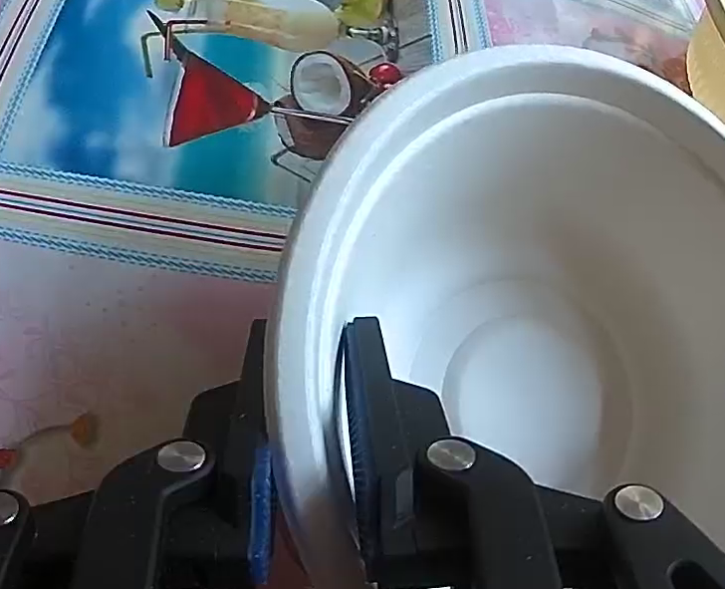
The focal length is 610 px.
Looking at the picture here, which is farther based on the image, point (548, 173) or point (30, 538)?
point (548, 173)

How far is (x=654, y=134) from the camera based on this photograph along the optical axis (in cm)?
14.5

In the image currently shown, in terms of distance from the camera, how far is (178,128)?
0.16 meters

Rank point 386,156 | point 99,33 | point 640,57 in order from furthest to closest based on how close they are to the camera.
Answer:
point 640,57 > point 99,33 > point 386,156

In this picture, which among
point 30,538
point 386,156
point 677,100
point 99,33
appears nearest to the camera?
point 30,538

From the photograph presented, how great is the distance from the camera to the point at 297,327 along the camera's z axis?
9.5 cm

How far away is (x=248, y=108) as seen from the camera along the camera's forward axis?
0.17m

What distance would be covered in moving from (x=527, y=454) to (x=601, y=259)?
0.06m

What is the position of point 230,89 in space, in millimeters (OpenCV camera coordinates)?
(-39, -60, 171)

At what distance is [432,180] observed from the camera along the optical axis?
0.13 metres

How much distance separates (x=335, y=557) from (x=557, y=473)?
0.09 metres

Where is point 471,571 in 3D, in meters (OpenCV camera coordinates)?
(0.013, 0.032, 0.064)

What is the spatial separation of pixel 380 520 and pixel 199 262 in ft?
0.31

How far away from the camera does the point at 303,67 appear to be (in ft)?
0.60

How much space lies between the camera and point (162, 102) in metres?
0.16

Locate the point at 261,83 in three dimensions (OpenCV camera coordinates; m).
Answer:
(-0.030, -0.063, 0.176)

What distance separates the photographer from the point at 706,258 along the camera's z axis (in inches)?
6.06

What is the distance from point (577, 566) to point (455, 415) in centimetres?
7.5

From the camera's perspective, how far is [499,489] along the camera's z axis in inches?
2.97

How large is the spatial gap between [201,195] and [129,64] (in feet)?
0.17

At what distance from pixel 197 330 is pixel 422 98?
76mm

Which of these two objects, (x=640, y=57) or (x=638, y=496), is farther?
(x=640, y=57)

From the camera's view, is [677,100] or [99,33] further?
[99,33]
